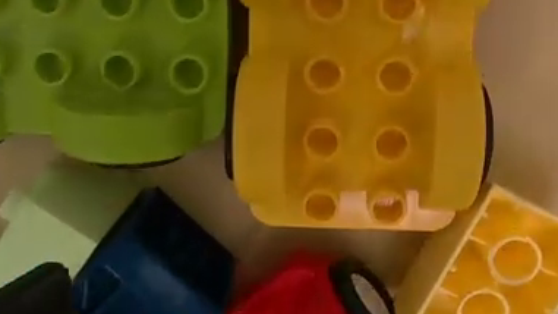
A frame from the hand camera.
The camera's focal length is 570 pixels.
Operator: How far does the hand need to go straight ahead to be even with the small yellow block? [centimeters]
Robot: Close to 3.7 centimetres.
Operator: Which side would I find the small yellow block on relative to my fingers, left or right?
Robot: I'd say right.
